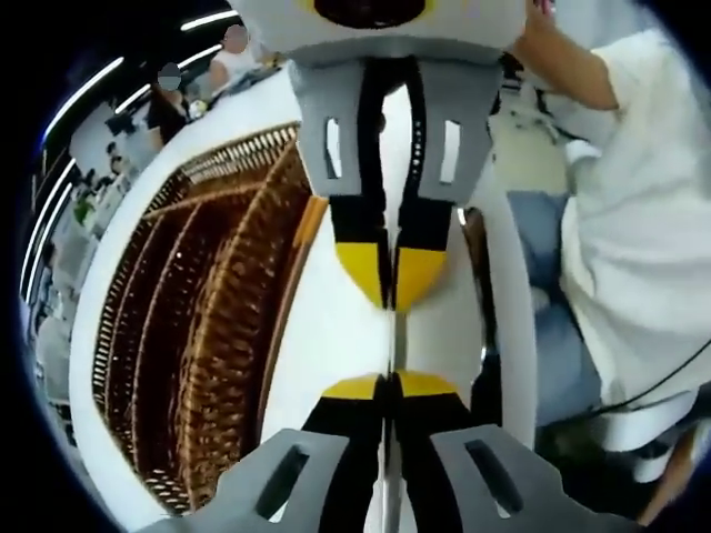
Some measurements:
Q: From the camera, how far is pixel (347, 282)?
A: about 157 mm
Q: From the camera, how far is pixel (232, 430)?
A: about 102 mm
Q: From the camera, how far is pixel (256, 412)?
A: about 120 mm
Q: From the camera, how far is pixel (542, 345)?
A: about 245 mm
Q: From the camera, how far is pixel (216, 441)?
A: about 86 mm
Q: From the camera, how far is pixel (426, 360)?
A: about 126 mm
